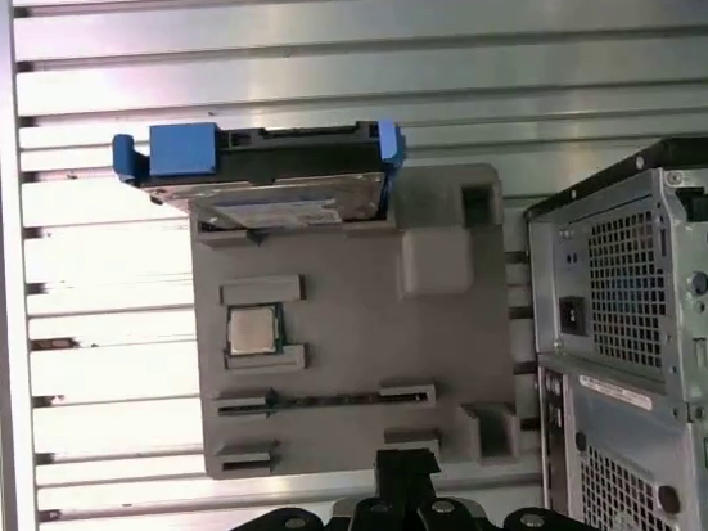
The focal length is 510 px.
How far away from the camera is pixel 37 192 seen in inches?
14.52

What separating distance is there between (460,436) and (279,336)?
141 mm

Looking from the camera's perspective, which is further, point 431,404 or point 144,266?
point 144,266

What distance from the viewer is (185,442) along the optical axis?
358 millimetres

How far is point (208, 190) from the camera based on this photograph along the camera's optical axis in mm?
219

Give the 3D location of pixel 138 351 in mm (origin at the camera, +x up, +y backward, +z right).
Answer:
(-61, -362, -152)

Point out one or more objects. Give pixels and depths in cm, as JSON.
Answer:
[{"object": "slatted metal table", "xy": [282, 66], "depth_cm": 37.2}, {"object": "disk", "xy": [270, 175], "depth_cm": 21.0}, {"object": "computer case", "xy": [630, 347], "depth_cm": 23.7}, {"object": "grey fixture", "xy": [347, 337], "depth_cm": 35.2}, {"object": "processor chip", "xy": [255, 331], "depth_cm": 34.4}]

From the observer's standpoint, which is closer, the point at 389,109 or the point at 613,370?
the point at 613,370

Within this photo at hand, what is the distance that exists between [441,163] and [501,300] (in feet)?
0.35

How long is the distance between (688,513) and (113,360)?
0.35 m

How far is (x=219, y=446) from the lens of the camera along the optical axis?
34.8 centimetres

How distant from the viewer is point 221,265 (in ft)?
1.17

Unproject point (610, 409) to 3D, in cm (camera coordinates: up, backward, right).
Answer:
(-7.1, -24.4, 12.7)

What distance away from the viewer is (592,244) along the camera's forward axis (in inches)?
11.19

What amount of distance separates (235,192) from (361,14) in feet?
0.73

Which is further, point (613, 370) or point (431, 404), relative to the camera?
point (431, 404)

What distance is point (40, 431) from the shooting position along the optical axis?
0.36 metres

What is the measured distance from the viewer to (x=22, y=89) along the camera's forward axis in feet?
1.23
